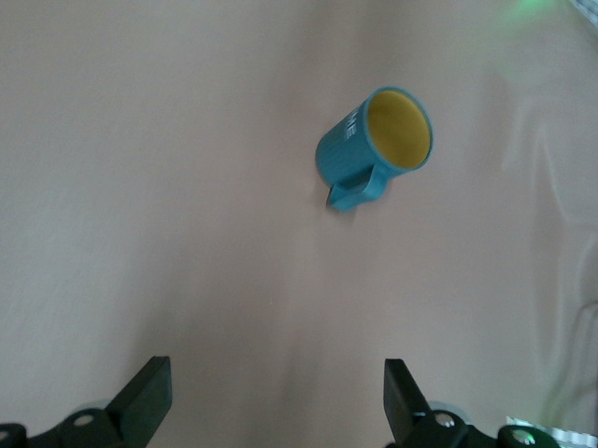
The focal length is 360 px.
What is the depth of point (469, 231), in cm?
48.9
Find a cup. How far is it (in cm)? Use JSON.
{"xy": [374, 150], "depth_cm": 31.1}
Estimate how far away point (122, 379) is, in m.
0.283
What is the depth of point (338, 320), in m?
0.377
